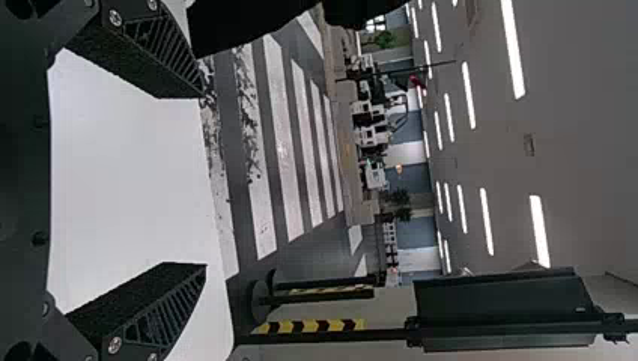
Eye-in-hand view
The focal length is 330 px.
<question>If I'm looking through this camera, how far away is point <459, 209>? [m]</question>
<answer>Point <459, 209> sits 8.619 m from the camera.</answer>
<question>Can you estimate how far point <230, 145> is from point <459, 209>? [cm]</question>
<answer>Taking depth into account, point <459, 209> and point <230, 145> are 761.1 cm apart.</answer>
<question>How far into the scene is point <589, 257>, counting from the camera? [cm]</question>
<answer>Seen from the camera, point <589, 257> lies at a depth of 281.8 cm.</answer>
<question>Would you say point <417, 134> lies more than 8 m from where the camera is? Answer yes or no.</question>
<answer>Yes</answer>
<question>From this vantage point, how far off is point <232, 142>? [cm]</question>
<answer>The z-distance from the camera to point <232, 142> is 244.6 cm.</answer>
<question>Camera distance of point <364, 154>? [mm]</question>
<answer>Seen from the camera, point <364, 154> lies at a depth of 10123 mm.</answer>
